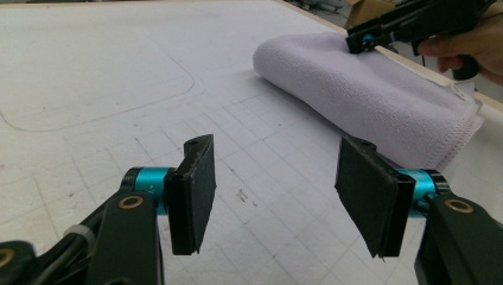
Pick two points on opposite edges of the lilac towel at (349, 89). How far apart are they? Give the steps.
Actual size: about 18.4 cm
Endpoints: (259, 47), (464, 144)
Apparent size = sqrt((464 - 259)^2 + (144 - 47)^2) = 227 px
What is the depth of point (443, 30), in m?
0.255
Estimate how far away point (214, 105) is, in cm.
22.6
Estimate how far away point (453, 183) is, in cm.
21.2
